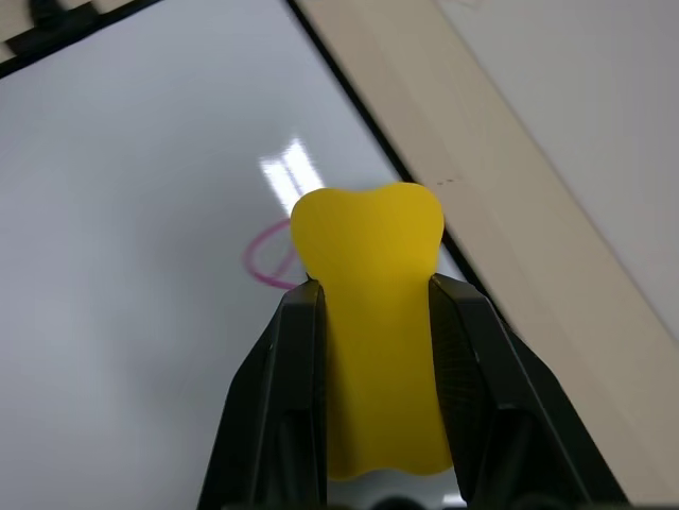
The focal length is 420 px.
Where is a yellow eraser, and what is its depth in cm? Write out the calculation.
Location: (373, 318)
Edge pixels: (365, 191), (380, 470)
Size in the image = √((380 − 365)² + (470 − 191)²) = 279 px
Actual size ≈ 6.1 cm
Distance from the camera = focal length × actual size / size in the image = 420 × 6.1 / 279 = 9.2 cm
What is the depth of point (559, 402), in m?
0.062
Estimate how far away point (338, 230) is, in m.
0.098
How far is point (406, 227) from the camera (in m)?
0.100
